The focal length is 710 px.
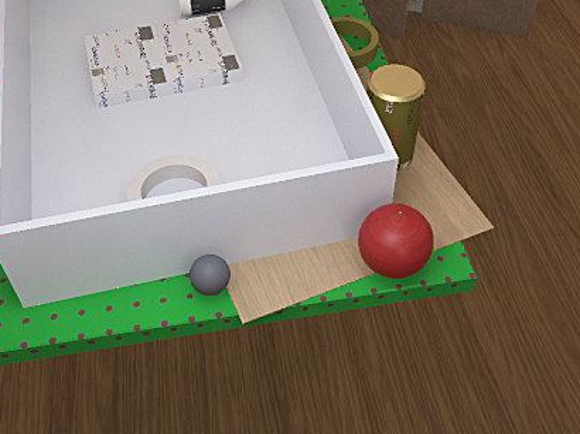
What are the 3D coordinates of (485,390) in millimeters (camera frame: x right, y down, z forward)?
(428, 379, 1560)

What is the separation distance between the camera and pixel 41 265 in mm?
711

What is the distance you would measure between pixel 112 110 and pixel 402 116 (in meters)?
0.39

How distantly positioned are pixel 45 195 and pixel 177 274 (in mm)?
201

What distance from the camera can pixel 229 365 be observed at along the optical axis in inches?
63.29

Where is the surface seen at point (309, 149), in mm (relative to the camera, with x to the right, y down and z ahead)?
(24, -86, 896)

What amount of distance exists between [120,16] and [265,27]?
22.2cm

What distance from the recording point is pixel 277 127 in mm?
921

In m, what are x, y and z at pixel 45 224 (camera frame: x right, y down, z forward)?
(-0.226, 0.006, 0.672)

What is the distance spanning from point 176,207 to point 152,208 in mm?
23

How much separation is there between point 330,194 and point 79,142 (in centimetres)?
35.7

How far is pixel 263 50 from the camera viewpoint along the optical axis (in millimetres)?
1025

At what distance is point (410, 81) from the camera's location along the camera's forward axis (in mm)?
797

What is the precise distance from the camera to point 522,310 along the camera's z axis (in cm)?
168.8

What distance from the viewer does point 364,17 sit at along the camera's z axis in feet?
3.56

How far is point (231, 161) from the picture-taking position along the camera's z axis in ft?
2.90

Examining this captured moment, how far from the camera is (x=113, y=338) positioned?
74.5 cm

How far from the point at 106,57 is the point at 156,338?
0.43m

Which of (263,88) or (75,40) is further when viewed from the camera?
(75,40)
